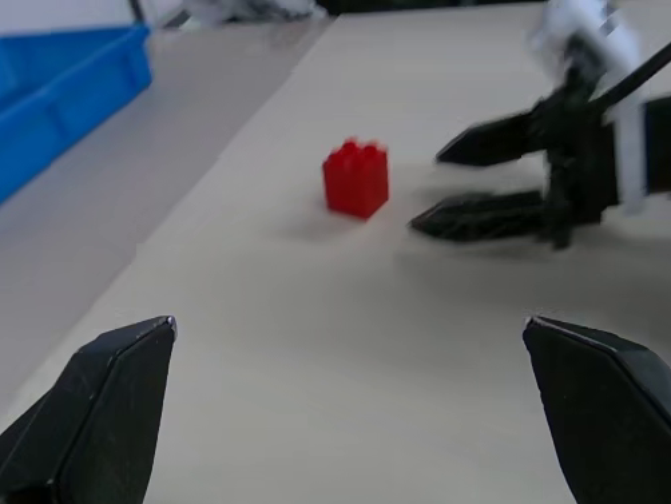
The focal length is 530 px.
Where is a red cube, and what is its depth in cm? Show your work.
Position in the image: (356, 179)
Edge pixels: (355, 141), (355, 218)
Size in pixels = 218 - 141 = 77 px
True size ≈ 4.8 cm
Depth = focal length × true size / size in pixels = 530 × 4.8 / 77 = 33.0 cm
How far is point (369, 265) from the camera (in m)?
0.31
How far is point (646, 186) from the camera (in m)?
0.26
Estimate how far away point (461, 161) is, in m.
0.35
